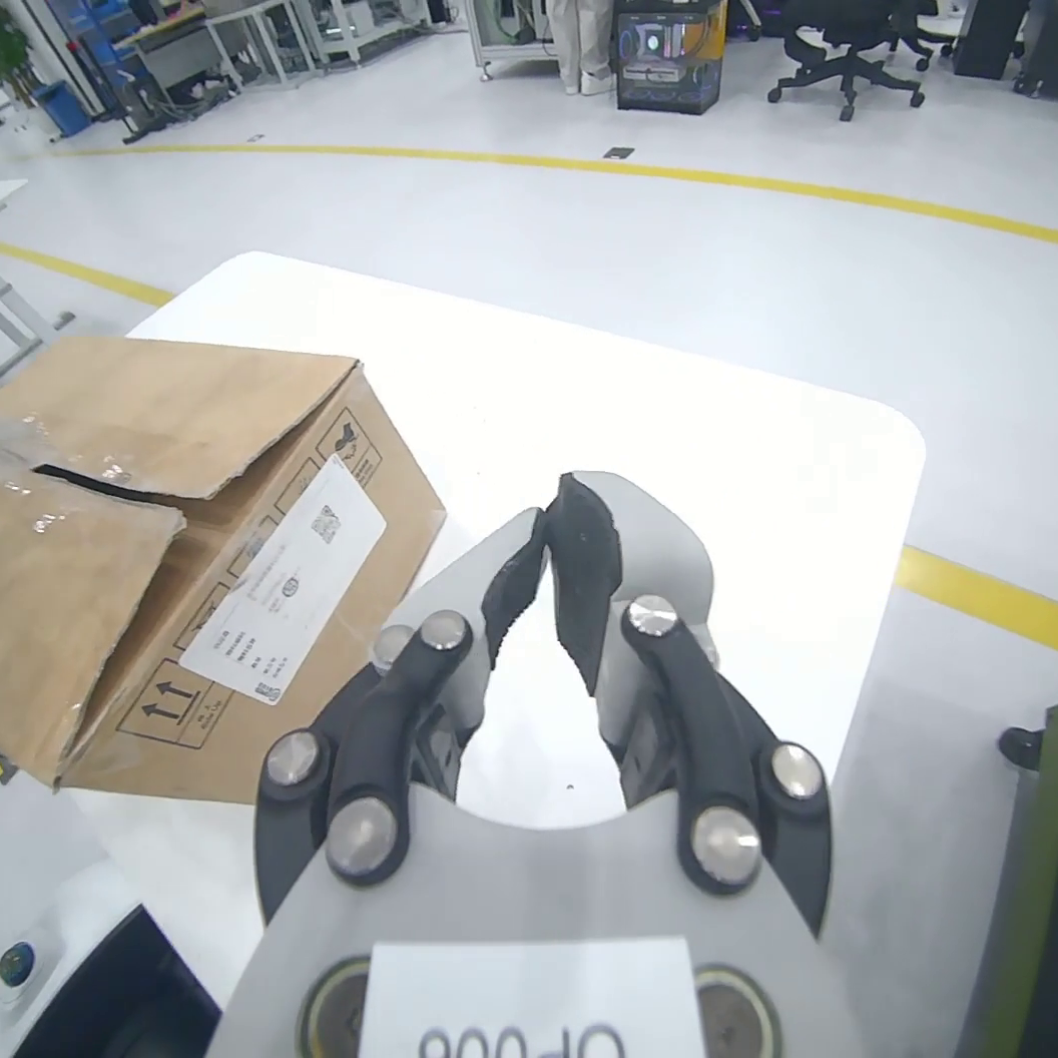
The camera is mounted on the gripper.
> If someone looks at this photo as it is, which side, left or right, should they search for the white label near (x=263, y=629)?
left
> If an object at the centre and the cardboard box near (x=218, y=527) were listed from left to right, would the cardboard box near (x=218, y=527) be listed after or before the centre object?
before
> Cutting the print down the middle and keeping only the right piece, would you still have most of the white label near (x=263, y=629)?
no
